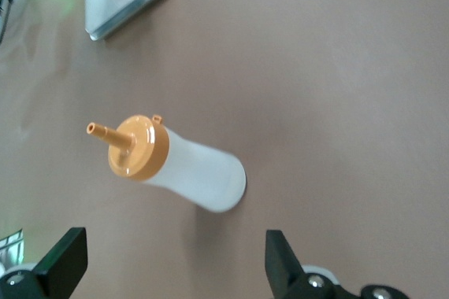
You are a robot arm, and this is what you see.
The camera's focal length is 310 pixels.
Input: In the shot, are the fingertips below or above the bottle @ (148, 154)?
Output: The fingertips appear below the bottle @ (148, 154) in the shot.
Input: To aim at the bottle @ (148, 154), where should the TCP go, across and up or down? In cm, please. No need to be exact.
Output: 3 centimeters left and 3 centimeters up to line up with the bottle @ (148, 154).
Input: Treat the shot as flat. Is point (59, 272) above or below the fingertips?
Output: In the shot, point (59, 272) is below the fingertips.
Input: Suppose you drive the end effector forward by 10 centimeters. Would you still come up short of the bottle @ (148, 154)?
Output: no
